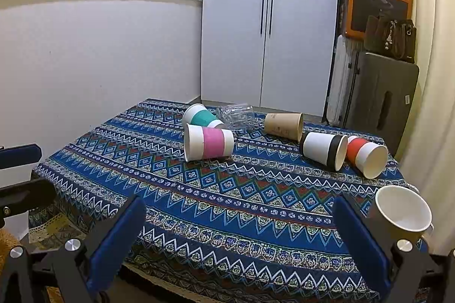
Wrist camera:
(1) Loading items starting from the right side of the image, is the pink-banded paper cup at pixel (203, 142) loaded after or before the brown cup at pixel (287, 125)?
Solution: After
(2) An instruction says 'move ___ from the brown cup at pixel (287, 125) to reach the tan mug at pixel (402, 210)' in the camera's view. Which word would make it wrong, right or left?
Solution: Left
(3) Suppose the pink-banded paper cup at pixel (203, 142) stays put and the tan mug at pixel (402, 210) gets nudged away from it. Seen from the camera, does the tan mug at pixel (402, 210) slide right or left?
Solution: Right
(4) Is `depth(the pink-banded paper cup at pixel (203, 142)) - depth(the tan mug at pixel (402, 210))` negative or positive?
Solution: Positive
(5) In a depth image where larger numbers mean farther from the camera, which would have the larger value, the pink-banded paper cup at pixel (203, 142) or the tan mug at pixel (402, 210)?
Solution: The pink-banded paper cup
